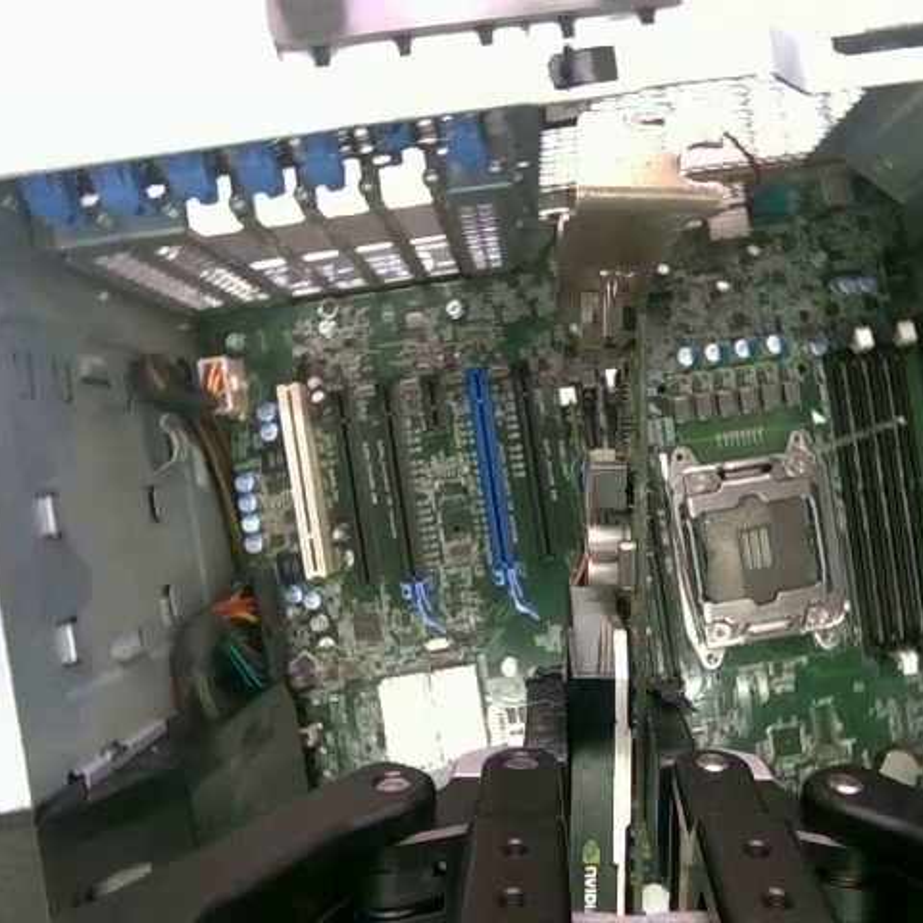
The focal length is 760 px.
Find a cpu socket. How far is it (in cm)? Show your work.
Position in the image: (754, 543)
Opposite edges: (741, 461), (768, 639)
Size in pixels = √((768 - 741)² + (639 - 461)²) = 180 px
Actual size ≈ 8.3 cm
Distance = focal length × actual size / size in pixels = 760 × 8.3 / 180 = 35.0 cm
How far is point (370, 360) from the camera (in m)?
0.343
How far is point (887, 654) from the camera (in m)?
0.343
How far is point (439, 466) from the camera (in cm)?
34.4
